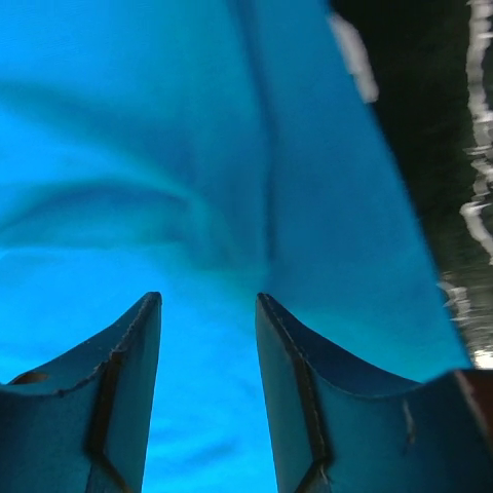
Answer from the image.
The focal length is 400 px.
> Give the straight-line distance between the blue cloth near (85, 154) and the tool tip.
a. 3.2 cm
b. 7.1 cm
b
